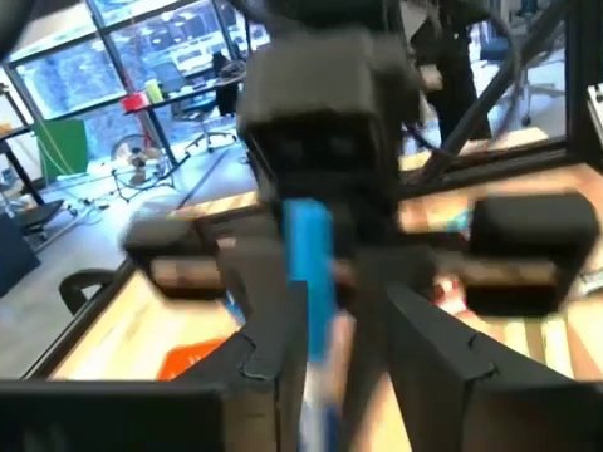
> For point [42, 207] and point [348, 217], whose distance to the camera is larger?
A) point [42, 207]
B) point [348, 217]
A) point [42, 207]
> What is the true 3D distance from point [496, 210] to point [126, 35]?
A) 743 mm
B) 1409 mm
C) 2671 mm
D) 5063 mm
D) 5063 mm
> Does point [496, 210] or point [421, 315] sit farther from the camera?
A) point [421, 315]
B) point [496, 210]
B) point [496, 210]
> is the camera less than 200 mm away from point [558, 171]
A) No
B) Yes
A) No
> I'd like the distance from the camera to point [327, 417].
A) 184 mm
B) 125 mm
B) 125 mm
